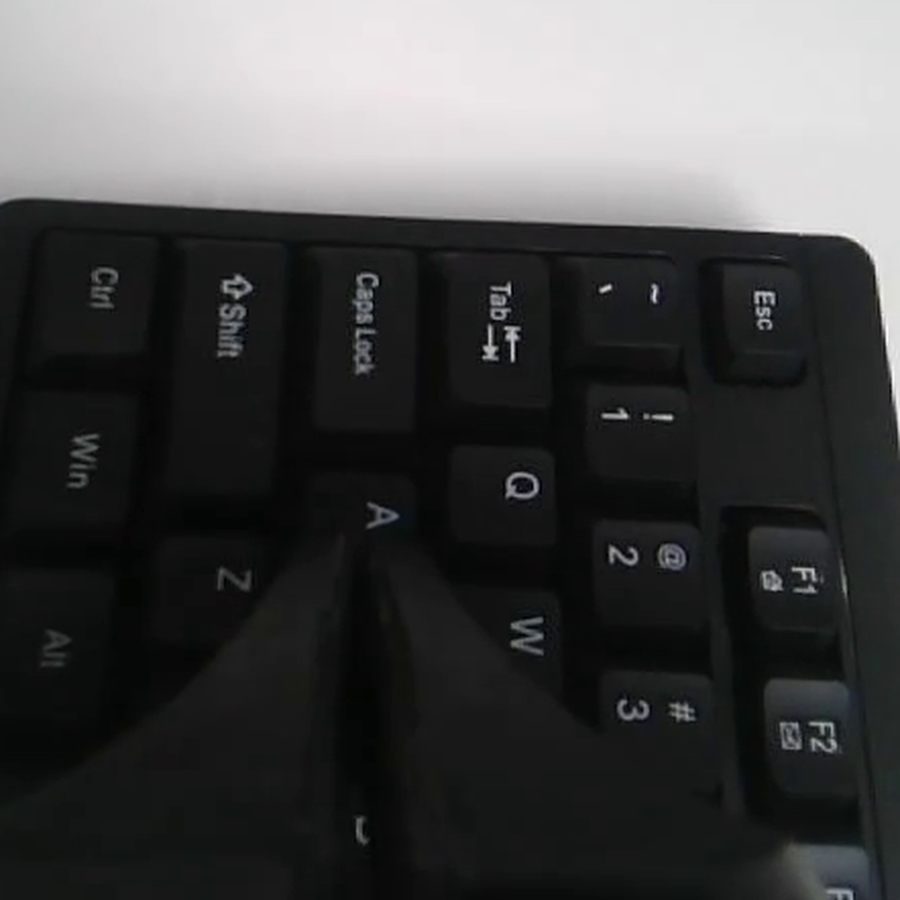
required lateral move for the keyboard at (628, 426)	right
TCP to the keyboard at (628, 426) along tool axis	2.6 centimeters
